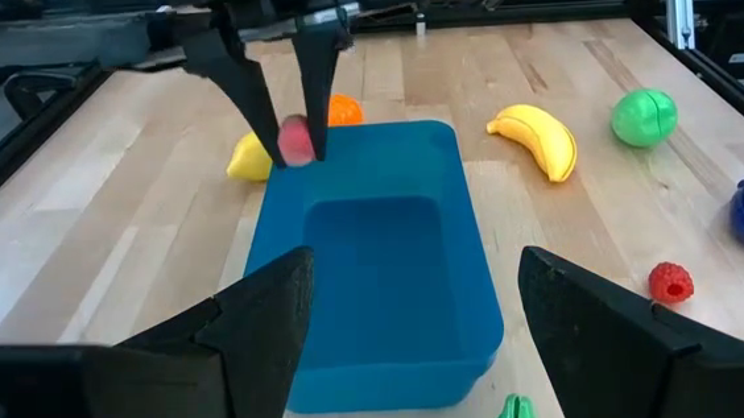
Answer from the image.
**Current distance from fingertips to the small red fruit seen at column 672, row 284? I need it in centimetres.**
22.6

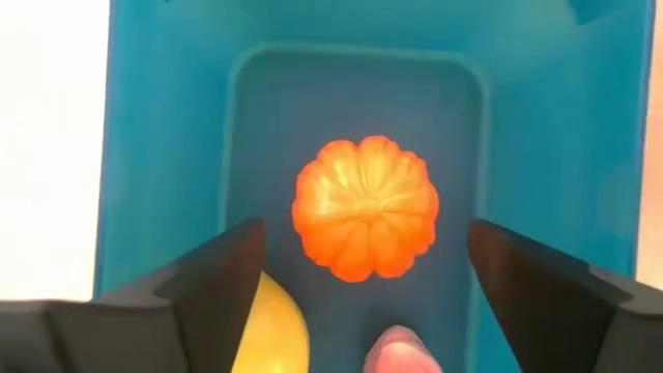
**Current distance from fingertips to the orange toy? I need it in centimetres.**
1.2

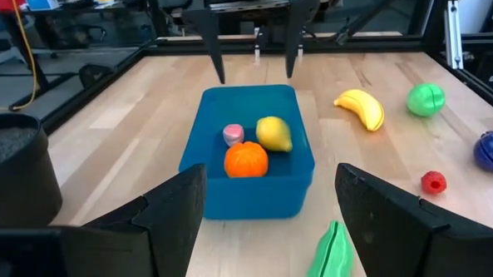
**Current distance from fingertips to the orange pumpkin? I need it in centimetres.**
19.1

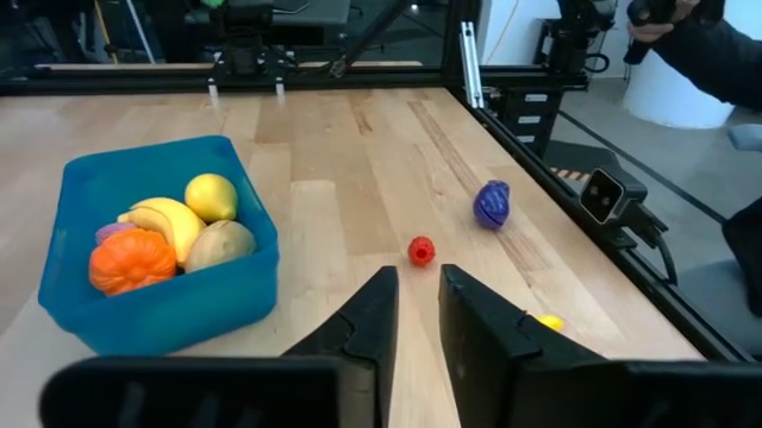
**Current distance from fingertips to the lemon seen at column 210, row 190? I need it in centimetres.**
27.1

